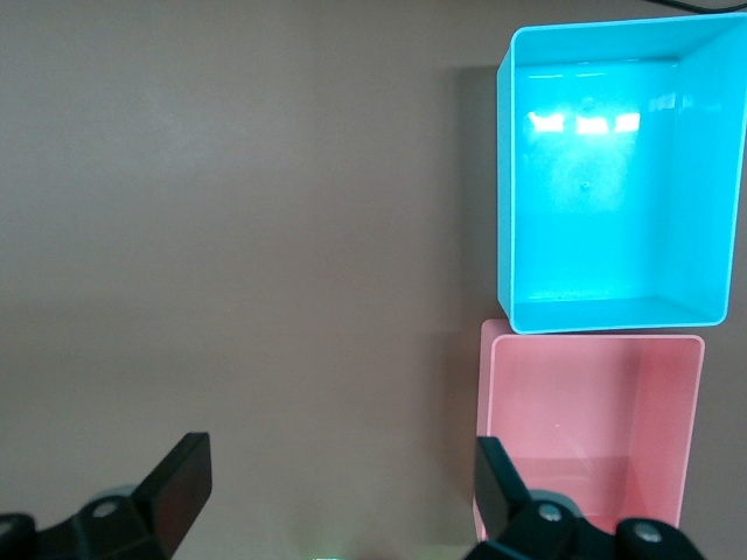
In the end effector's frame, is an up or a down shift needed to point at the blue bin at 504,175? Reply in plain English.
Go up.

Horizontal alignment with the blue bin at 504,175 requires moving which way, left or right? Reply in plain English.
I'd say right.

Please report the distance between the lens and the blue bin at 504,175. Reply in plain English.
It's about 0.524 meters away.

